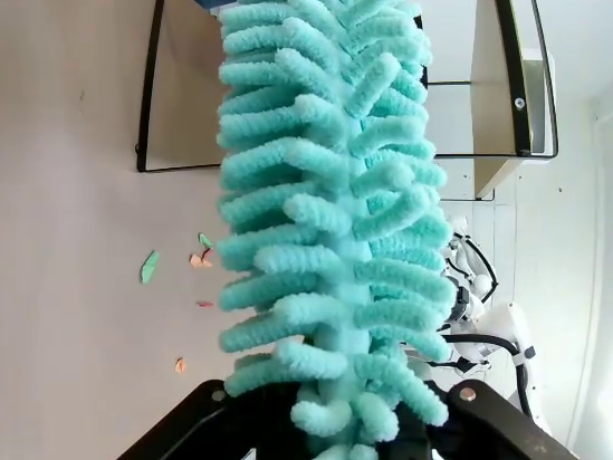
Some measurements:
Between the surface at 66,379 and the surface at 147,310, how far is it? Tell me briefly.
Best guess: 12.1 centimeters.
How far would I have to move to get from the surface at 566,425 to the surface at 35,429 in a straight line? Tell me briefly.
About 456.7 centimeters apart.
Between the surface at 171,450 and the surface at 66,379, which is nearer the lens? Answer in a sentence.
The surface at 171,450 is closer.
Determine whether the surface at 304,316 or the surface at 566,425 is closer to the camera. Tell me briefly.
The surface at 304,316.
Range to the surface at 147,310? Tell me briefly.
Close to 38.7 centimeters.
